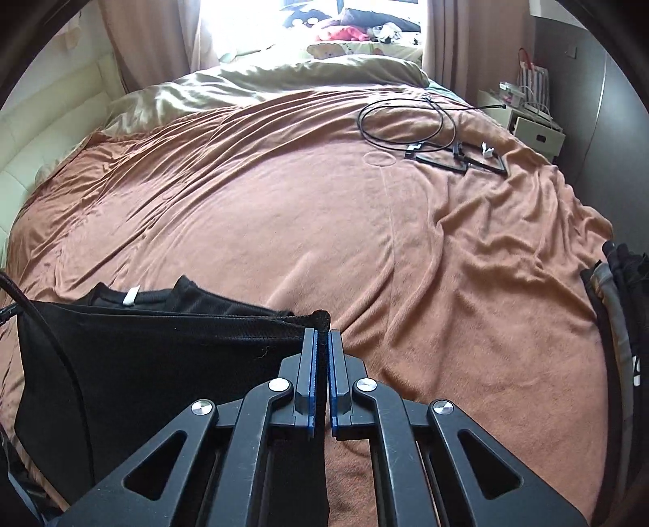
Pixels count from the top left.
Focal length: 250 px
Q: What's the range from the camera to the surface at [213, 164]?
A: 46.1 cm
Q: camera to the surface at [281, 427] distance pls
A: 6.6 cm
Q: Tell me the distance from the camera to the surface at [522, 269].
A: 22.7 cm
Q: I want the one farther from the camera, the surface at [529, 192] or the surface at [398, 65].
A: the surface at [398, 65]
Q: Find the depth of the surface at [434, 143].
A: 43.0 cm
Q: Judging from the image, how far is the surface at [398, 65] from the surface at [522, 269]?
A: 97.1 cm
